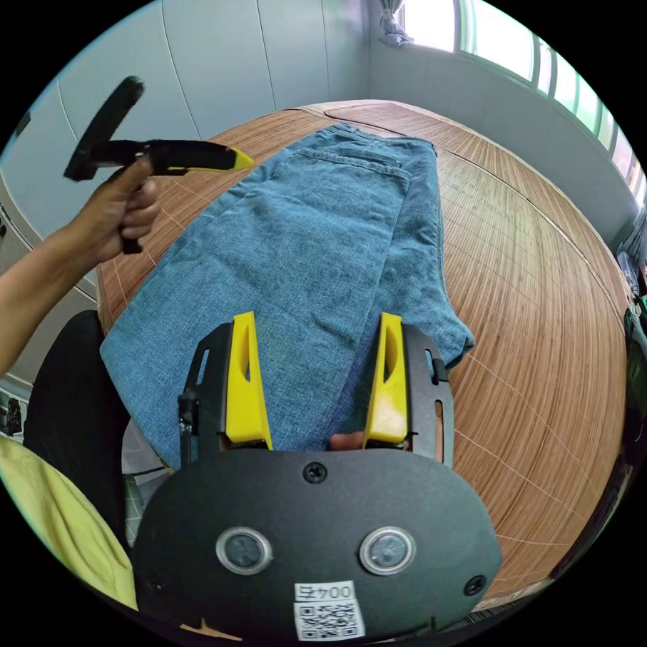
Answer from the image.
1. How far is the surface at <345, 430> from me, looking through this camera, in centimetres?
14.3
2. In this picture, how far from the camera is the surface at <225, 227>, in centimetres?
23.7
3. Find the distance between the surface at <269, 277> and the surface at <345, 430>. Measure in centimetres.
16.4
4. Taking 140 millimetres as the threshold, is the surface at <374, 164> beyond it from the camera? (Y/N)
Y
